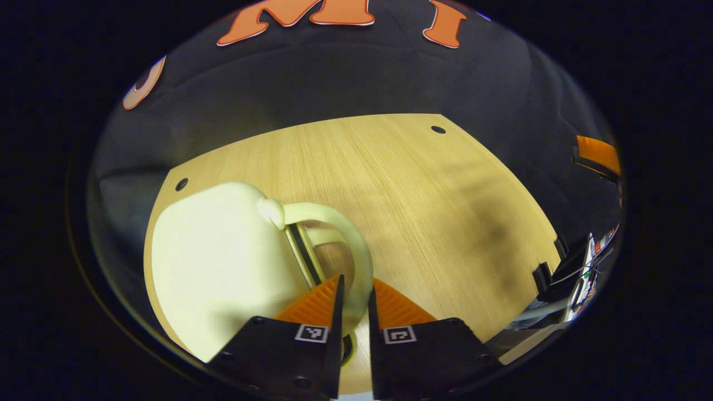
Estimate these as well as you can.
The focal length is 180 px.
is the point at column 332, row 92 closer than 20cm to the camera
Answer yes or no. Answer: No
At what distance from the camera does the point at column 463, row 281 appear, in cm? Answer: 22.4cm
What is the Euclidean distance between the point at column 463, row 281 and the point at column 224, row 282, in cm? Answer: 31.2cm
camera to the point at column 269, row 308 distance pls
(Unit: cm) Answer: 10.2cm
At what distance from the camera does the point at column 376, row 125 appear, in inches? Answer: 18.4in
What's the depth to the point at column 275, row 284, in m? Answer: 0.115m
